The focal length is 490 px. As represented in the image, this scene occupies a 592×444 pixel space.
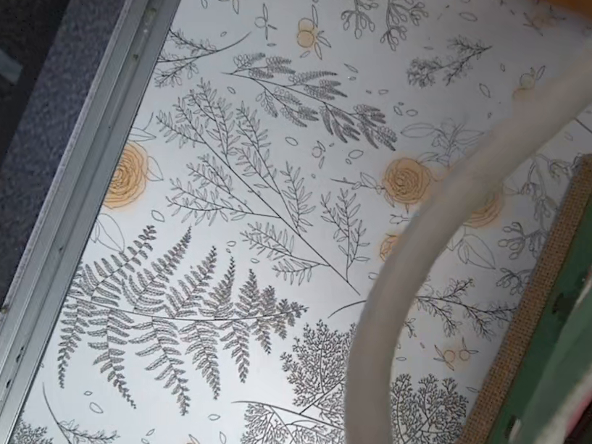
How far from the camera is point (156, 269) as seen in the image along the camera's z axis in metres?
0.307

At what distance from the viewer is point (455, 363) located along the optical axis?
0.270 m

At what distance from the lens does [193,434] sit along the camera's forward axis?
11.27 inches

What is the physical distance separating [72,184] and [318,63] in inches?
7.10

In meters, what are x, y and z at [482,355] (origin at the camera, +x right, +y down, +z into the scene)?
(0.111, 0.074, 0.268)

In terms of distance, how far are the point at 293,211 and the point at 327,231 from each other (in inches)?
0.92

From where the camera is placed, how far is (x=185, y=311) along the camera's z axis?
0.983 ft

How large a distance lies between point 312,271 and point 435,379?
94mm

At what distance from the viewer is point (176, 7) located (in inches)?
13.47

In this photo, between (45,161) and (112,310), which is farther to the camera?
(45,161)

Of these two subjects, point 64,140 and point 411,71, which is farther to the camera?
point 64,140

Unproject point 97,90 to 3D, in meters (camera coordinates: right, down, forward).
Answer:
(-0.130, -0.082, 0.375)

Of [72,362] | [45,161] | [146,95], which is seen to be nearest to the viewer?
[72,362]

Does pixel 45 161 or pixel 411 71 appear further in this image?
pixel 45 161

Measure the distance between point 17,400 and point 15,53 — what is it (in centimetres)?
18.6

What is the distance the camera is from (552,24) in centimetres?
29.6

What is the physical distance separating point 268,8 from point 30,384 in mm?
254

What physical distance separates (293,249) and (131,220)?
9.8 cm

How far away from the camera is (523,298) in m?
0.246

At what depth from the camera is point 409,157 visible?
0.969ft

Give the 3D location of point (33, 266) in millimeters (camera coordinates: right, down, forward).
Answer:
(-170, 31, 360)

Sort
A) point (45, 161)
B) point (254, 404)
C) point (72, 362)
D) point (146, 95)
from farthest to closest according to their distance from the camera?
point (45, 161) > point (146, 95) > point (72, 362) > point (254, 404)

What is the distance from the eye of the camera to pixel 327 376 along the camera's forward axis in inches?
11.04
